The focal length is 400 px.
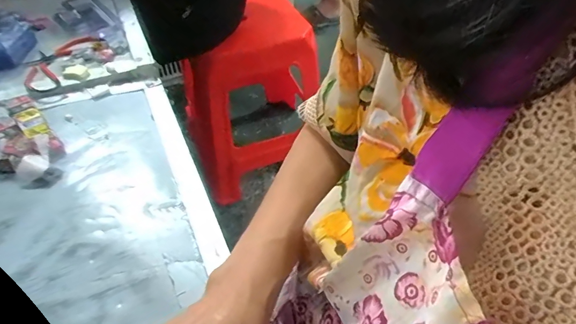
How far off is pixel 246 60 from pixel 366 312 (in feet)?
2.63

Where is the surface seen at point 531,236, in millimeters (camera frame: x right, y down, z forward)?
(103, 32, 167)

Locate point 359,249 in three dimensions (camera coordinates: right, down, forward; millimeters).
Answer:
(39, 48, 216)

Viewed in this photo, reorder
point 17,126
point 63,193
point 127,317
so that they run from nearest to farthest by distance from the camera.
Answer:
point 127,317 → point 63,193 → point 17,126

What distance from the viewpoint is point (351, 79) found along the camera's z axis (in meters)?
0.28

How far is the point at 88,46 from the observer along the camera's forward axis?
22.41 inches

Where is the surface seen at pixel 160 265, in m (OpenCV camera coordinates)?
(-0.115, 0.093, 0.355)

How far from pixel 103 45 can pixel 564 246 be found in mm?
588

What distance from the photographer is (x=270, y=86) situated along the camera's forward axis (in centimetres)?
140.5

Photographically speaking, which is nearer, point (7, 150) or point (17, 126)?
point (7, 150)

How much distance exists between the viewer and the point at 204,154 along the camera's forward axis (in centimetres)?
104.0

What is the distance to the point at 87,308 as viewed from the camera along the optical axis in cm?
32.7

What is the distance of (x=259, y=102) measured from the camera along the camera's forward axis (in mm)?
1451

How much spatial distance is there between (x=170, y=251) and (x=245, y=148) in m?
0.73

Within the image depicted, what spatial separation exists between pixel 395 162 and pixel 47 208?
0.34 meters

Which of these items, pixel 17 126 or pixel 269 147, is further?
pixel 269 147

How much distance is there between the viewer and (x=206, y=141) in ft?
3.36

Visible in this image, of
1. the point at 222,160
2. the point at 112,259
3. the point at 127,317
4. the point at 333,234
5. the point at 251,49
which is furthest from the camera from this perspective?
the point at 222,160

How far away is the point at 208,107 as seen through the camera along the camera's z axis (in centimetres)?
97.1

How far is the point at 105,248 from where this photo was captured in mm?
365

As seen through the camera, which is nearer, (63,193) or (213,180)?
(63,193)

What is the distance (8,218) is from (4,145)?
8.2 cm

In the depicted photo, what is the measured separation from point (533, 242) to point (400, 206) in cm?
5.7
